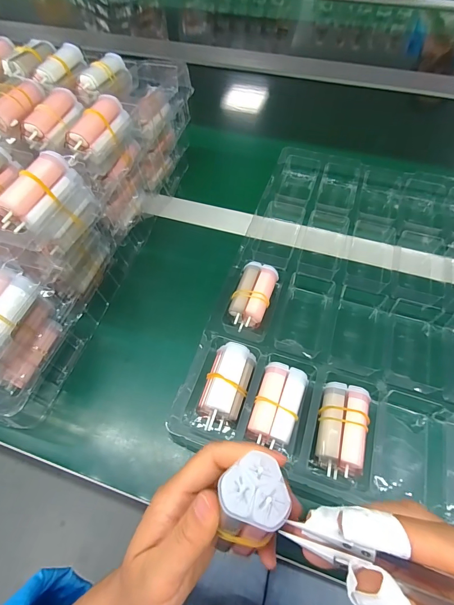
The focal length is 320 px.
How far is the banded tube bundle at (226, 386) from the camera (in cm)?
28.3
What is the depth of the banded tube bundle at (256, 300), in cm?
33.1
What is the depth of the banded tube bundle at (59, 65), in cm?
36.7
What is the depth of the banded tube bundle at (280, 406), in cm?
27.4
